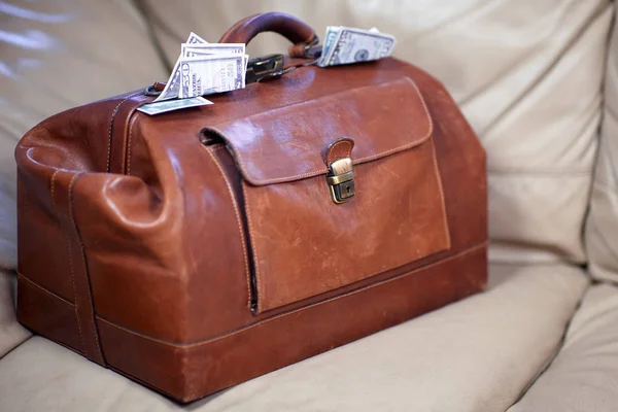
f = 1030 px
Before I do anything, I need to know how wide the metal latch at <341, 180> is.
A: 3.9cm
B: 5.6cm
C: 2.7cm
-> C
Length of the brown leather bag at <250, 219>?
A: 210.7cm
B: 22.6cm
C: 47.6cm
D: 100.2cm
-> C
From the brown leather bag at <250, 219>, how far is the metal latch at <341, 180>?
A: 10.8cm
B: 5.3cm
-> A
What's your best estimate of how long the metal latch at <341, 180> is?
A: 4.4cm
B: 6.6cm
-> A
